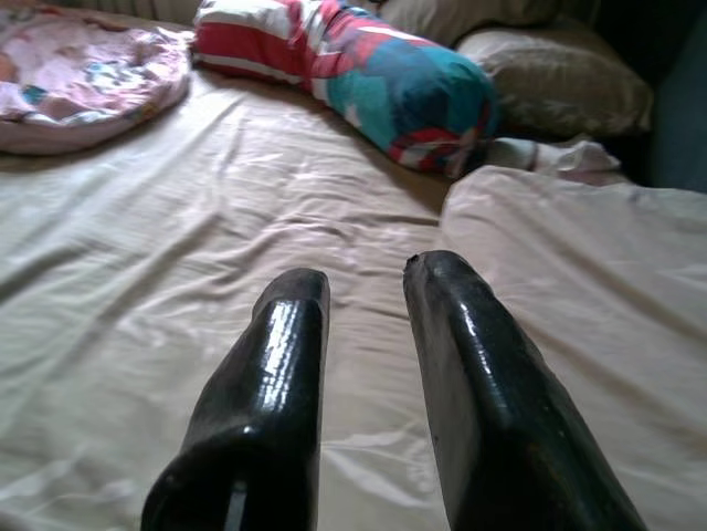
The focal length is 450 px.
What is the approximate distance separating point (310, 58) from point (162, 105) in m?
0.317

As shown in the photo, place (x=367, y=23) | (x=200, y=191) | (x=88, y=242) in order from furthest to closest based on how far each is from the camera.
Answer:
(x=367, y=23) > (x=200, y=191) > (x=88, y=242)

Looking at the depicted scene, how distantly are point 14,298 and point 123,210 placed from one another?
0.195 metres

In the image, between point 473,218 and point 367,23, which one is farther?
point 367,23

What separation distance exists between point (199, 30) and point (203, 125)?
0.352 metres

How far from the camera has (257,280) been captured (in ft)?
1.854

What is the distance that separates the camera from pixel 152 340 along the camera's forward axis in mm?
471

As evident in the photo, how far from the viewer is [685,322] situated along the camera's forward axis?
1.249 ft

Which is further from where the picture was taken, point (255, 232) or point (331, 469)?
point (255, 232)

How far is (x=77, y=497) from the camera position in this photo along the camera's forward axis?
0.344m

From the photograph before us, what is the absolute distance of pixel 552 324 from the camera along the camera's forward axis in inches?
14.89

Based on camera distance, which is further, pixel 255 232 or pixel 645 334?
pixel 255 232

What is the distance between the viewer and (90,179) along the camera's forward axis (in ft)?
2.317

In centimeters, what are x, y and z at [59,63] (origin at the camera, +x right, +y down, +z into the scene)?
(-67.0, -45.3, 100.5)

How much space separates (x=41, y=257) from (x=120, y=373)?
0.229 metres

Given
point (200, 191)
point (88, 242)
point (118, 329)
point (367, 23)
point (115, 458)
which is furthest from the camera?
point (367, 23)

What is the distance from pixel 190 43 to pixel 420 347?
1.216 m

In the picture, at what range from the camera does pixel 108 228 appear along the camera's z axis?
0.614 metres

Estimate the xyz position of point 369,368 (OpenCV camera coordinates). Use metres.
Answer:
(0.019, 0.114, 0.468)

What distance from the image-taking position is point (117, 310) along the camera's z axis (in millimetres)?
499

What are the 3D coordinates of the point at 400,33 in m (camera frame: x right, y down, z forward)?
(0.090, -0.419, 0.807)

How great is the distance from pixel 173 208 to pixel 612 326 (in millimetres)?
589

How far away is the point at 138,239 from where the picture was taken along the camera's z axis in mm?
603
